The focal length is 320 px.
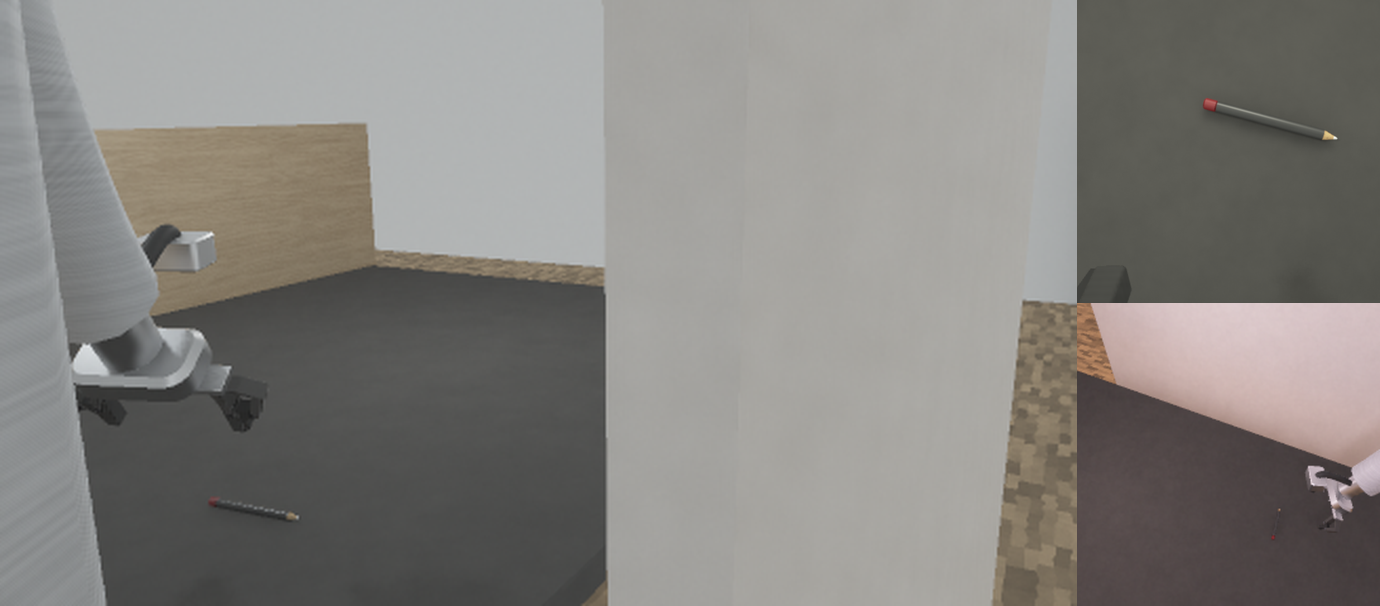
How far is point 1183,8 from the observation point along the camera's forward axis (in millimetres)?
236

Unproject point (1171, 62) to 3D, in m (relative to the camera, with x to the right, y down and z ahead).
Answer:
(-0.041, -0.065, 0.232)

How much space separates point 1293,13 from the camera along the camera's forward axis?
23.1cm

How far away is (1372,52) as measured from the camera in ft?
0.737

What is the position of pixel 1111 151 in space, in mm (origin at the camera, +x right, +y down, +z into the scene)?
(-83, 0, 227)

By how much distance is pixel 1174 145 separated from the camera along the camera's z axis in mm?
225

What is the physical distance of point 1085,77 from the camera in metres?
0.234

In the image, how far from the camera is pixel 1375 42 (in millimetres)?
225

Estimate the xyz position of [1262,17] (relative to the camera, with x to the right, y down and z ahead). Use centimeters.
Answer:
(2.5, -9.9, 23.2)

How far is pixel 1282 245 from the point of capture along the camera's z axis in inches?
8.39

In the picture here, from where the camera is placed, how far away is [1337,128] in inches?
8.66

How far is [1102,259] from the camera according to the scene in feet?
0.718
